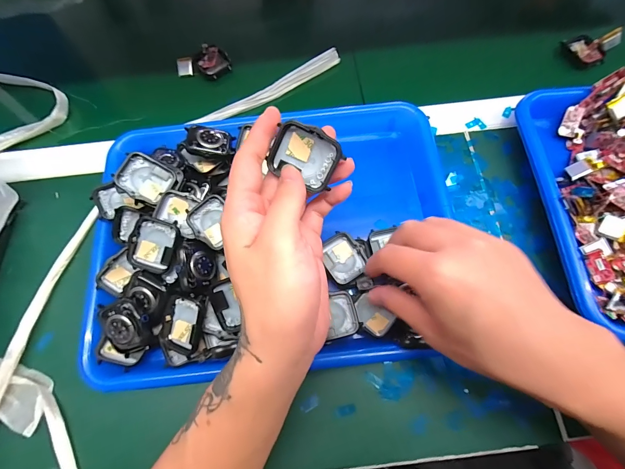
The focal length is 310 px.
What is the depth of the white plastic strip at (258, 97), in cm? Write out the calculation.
Endpoints: (192, 124), (336, 50)
Real size ≈ 19.5 cm
Apparent size = √((336 − 192)² + (124 − 50)²) = 162 px
Depth = focal length × real size ÷ apparent size = 310 × 19.5 ÷ 162 = 37.3 cm
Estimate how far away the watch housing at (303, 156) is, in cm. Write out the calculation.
Endpoints: (273, 141), (335, 170)
Real size ≈ 4.6 cm
Apparent size = √((335 − 273)² + (170 − 141)²) = 68 px
Depth = focal length × real size ÷ apparent size = 310 × 4.6 ÷ 68 = 21.0 cm
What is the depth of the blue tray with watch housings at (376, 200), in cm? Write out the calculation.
Endpoints: (91, 258), (452, 216)
Real size ≈ 33.5 cm
Apparent size = √((452 − 91)² + (258 − 216)²) = 363 px
Depth = focal length × real size ÷ apparent size = 310 × 33.5 ÷ 363 = 28.6 cm
